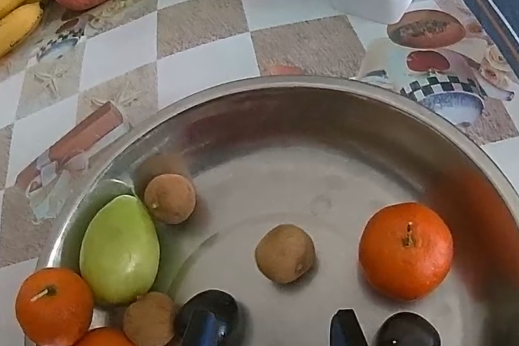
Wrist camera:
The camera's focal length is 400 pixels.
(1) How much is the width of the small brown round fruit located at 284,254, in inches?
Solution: 1.0 inches
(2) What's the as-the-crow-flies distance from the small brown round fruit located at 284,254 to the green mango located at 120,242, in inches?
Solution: 2.9 inches
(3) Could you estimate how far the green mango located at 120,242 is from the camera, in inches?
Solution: 6.9 inches
